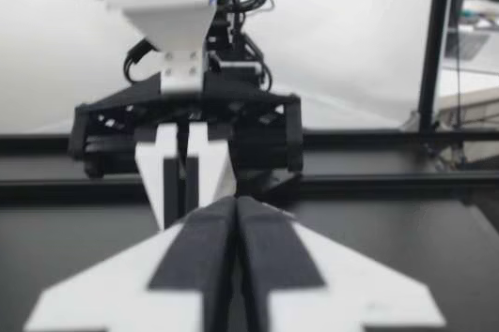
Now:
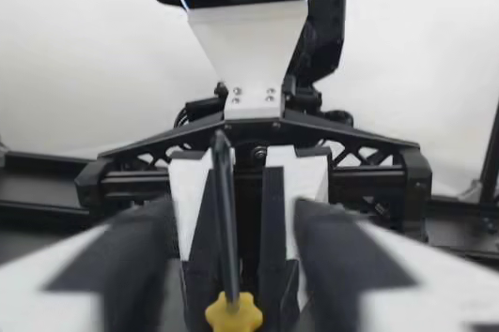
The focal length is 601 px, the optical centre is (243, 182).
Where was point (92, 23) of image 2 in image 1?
[43, 5]
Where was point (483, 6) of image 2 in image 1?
out of view
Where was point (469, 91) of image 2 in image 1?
[400, 30]
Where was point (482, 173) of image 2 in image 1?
[419, 103]
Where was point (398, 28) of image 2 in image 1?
out of view
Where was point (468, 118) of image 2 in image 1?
[402, 55]
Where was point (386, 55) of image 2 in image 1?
[322, 4]
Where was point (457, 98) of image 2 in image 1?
[390, 38]
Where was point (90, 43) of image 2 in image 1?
[44, 24]
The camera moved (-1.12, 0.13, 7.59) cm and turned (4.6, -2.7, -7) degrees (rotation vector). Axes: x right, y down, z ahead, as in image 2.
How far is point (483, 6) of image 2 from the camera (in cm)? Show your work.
In image 1: out of view, so can't triangulate
Depth: about 78.5 cm
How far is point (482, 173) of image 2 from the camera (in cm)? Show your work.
In image 1: (419, 103)
Lens distortion: small
Corrected for the turn = (419, 103) rotated by (-4.6, 2.7, 7) degrees = (455, 175)
Disparity in x = 455 - 482 = -27 px
Pixels from centre = 455 - 243 = 212 px
Depth = (focal length * move right - pixels from centre * move ahead) / disparity = (601 * (-1.12) - 212 * 7.59) / (-27) = (-673.12 - 1609.08) / (-27) = -2282.2 / (-27) = 84.5 cm
